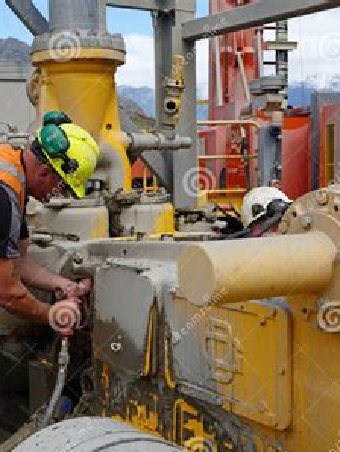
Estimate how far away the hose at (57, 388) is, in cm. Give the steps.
Edge pixels: (68, 337), (44, 428)
True span ≈ 35.7 cm
Span in the image = √((68 − 44)² + (428 − 337)²) = 94 px
Focal length ≈ 790 px
Depth = focal length × true span / span in the image = 790 × 35.7 / 94 = 300.0 cm
